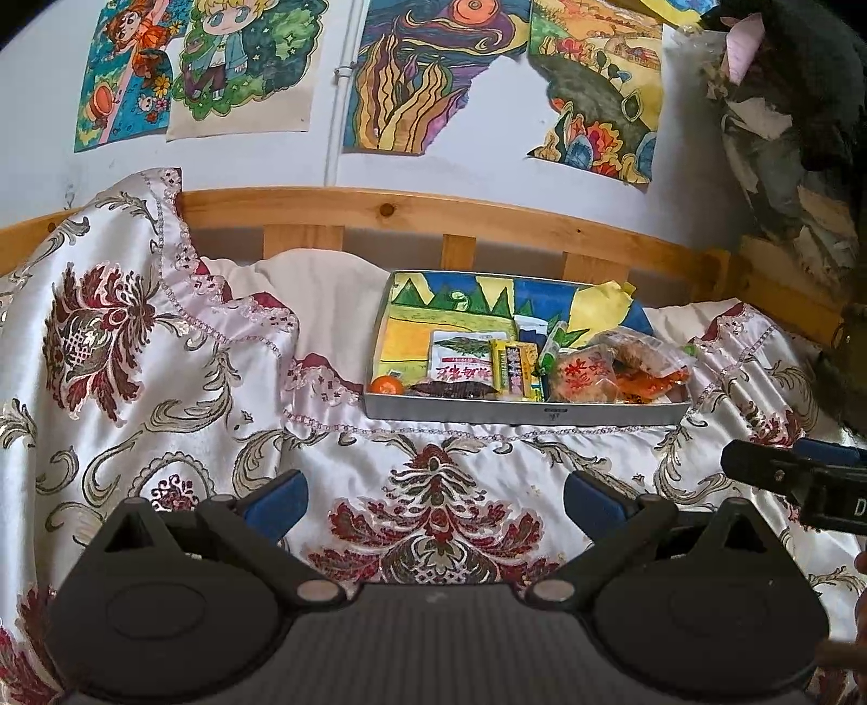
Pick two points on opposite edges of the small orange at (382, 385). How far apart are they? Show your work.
Physical size: about 3.2 cm
Edges: (370, 385), (403, 385)
Apparent size = 403 - 370 = 33 px
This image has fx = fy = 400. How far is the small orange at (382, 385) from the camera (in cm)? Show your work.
Depth = focal length * physical size / apparent size = 400 * 3.2 / 33 = 38.8 cm
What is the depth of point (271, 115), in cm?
47.9
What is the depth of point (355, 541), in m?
0.244
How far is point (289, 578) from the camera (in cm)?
6.1
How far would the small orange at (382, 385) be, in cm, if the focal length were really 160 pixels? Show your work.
Depth = focal length * physical size / apparent size = 160 * 3.2 / 33 = 15.5 cm
